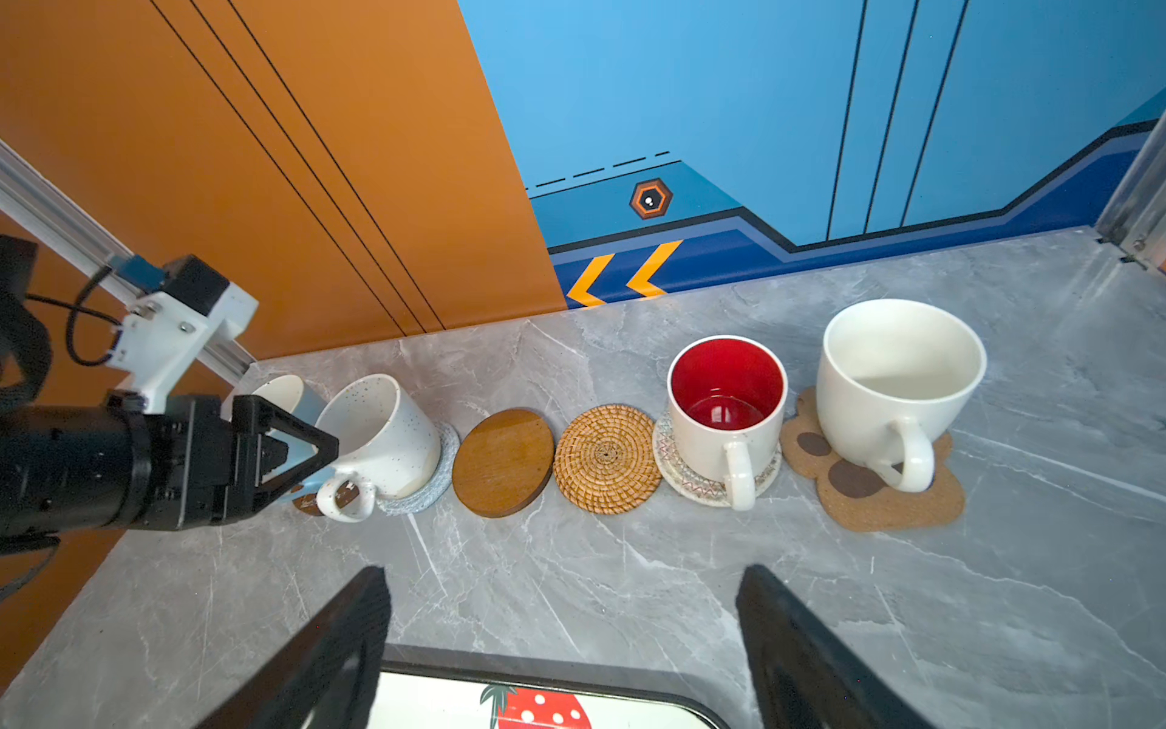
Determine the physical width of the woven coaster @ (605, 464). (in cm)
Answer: 9.4 centimeters
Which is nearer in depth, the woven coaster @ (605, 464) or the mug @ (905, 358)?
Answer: the mug
